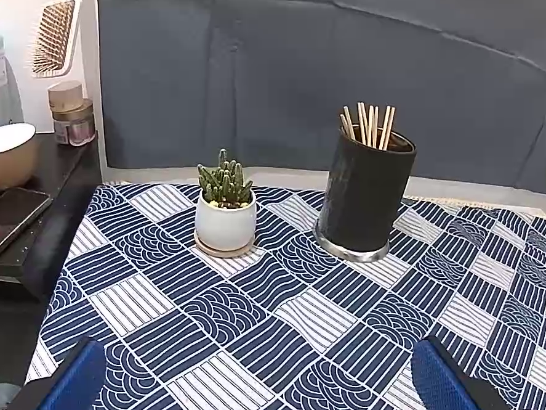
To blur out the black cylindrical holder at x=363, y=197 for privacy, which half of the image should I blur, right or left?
right
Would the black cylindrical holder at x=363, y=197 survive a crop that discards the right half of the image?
no
